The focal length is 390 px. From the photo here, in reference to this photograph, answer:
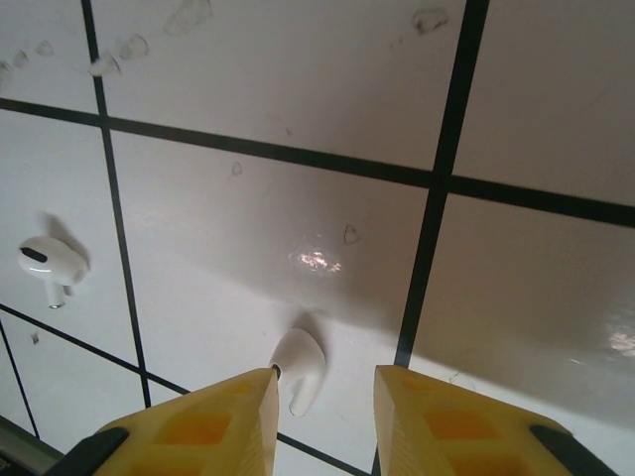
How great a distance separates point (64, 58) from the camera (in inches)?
4.50

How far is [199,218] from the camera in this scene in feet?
0.378

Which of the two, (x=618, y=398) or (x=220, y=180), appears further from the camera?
(x=220, y=180)

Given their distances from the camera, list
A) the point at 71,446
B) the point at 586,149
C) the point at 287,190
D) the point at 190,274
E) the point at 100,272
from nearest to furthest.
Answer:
1. the point at 586,149
2. the point at 287,190
3. the point at 190,274
4. the point at 100,272
5. the point at 71,446

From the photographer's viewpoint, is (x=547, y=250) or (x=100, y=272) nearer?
(x=547, y=250)

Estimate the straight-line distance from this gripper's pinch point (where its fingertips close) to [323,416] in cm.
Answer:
3.8

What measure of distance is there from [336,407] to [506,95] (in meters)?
0.096

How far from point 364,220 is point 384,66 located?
1.33 inches

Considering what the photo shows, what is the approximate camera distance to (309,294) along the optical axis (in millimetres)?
109

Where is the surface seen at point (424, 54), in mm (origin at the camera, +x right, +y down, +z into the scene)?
(21, -36, 75)

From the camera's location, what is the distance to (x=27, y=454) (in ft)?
0.835

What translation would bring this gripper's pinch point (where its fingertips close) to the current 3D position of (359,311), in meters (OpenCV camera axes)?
(0.009, -0.016, 0.011)

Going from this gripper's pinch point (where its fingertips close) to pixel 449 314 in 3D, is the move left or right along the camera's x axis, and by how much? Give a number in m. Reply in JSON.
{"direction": "right", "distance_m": 0.030}

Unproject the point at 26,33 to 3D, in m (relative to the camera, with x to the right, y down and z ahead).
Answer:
(-0.088, -0.063, 0.117)

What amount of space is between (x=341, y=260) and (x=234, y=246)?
3.3 cm

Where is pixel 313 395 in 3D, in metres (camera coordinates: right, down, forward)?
(-0.001, 0.047, 0.120)

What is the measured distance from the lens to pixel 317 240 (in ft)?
0.332

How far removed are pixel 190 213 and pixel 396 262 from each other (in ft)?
0.203

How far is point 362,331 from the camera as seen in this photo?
4.17 inches

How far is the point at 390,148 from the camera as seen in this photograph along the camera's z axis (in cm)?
8.5

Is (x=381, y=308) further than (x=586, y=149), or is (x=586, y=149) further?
(x=381, y=308)

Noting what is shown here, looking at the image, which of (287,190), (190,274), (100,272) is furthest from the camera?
(100,272)

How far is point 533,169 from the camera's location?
0.075m

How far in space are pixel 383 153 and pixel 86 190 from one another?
0.104 m

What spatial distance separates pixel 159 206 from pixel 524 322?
105 mm

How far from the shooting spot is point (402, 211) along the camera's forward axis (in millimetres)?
89

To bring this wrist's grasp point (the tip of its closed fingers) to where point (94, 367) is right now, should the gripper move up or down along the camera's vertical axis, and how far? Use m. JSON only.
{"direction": "down", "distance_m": 0.022}
